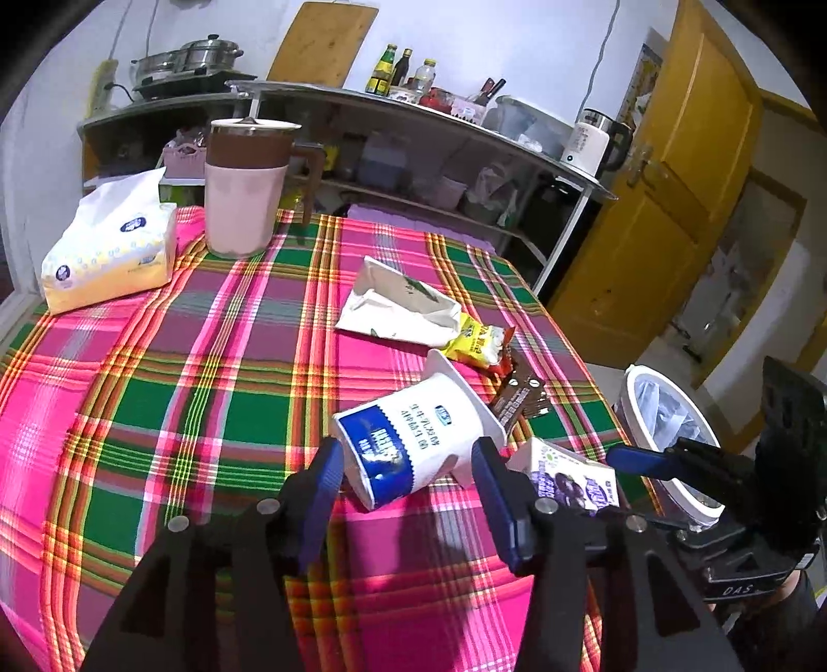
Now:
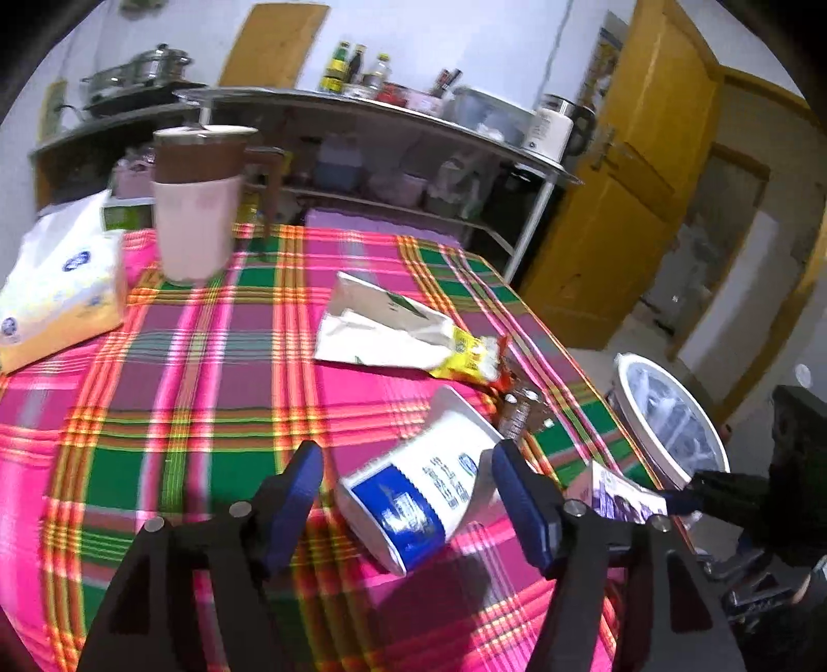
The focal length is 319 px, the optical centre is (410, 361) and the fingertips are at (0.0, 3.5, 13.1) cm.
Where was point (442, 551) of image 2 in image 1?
[414, 498]
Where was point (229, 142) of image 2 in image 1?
[277, 136]
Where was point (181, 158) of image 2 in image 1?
[232, 147]
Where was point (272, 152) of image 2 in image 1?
[314, 147]
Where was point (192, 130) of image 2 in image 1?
[244, 122]
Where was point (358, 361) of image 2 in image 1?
[373, 333]
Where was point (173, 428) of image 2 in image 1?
[202, 369]
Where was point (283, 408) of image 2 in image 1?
[303, 364]
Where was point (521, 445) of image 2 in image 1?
[512, 426]
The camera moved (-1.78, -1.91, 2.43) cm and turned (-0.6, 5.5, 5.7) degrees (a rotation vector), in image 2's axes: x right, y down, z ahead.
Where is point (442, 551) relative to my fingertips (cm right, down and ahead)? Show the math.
Match in image 1: (414, 498)
Lens distortion: too large to triangulate
Depth ≈ 13.6 cm
Right of the camera ≈ 1.6 cm
Down from the camera ≈ 9.3 cm
Offset = (right, down, depth) - fingertips = (1.6, 9.3, 13.6) - (0.0, 3.5, 13.1) = (1.6, 5.8, 0.5) cm
Would the fingertips close on that exact spot? no
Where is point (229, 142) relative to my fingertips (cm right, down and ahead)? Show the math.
Match in image 1: (277, 136)
Lens distortion: too large to triangulate
Depth ≈ 16.7 cm
Right of the camera ≈ -13.6 cm
Down from the camera ≈ -16.4 cm
Offset = (right, down, depth) - fingertips = (-13.6, -16.4, 16.7) - (0.0, 3.5, 13.1) = (-13.6, -19.9, 3.6) cm
Would the fingertips close on that exact spot? no
